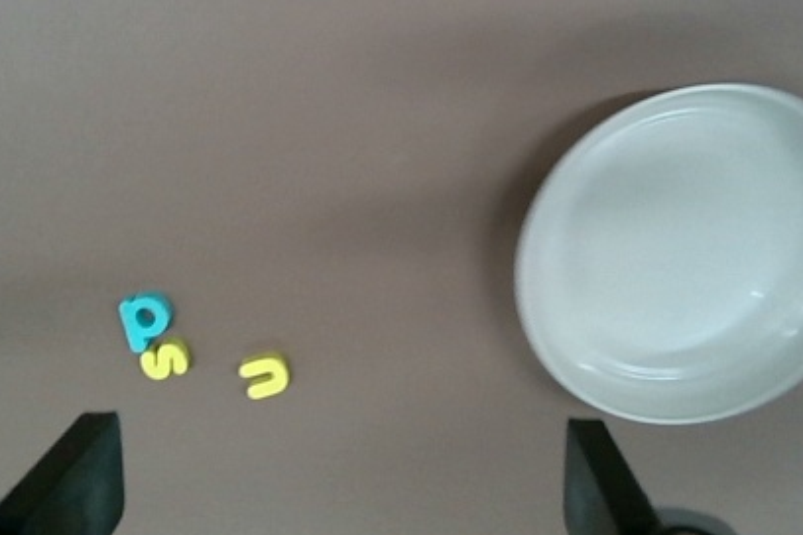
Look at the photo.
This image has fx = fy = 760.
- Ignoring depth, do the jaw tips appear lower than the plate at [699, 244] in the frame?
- Yes.
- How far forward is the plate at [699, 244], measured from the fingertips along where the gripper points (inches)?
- 10.3 in.
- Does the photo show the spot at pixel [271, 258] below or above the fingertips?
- Above.
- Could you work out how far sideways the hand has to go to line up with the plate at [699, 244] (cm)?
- Right 18.2 cm.
